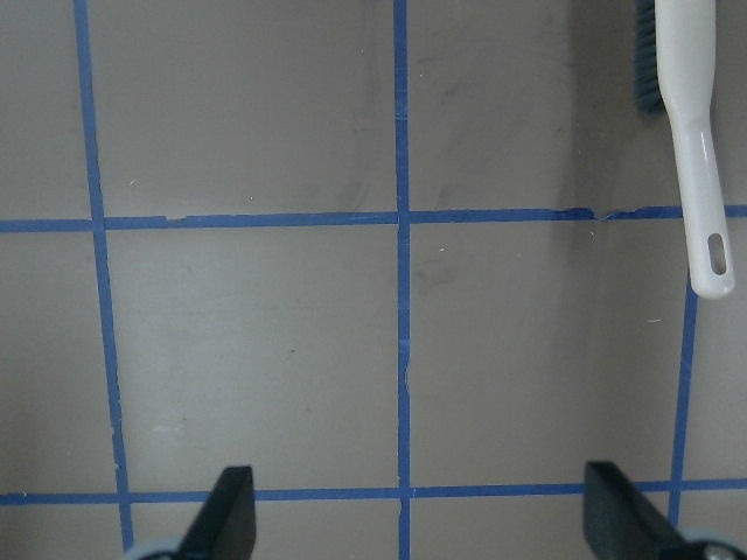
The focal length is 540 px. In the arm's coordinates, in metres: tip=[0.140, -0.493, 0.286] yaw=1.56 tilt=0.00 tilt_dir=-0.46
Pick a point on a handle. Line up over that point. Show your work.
Handle: pixel (706, 233)
Going straight down, the gripper lands at: (392, 316)
Error right in the picture ≈ 0.209 m
Error up in the picture ≈ 0.066 m
Picture right, in the arm's axes = (cos(yaw), sin(yaw)) = (cos(1.56), sin(1.56)) = (0.011, 1.000)
Picture up, in the arm's axes = (-sin(yaw), cos(yaw)) = (-1.000, 0.011)
Move = error right · picture right + error up · picture up = 0.209 · (0.011, 1.000) + 0.066 · (-1.000, 0.011) = (-0.064, 0.210) m
New position = tip + move = (0.140, -0.493) + (-0.064, 0.210) = (0.076, -0.283) m
Length of the move = √((-0.064)² + 0.210²) = 0.220 m
Lined up to begin with (within 0.02 m)? 0.220 ≥ 0.02, so no
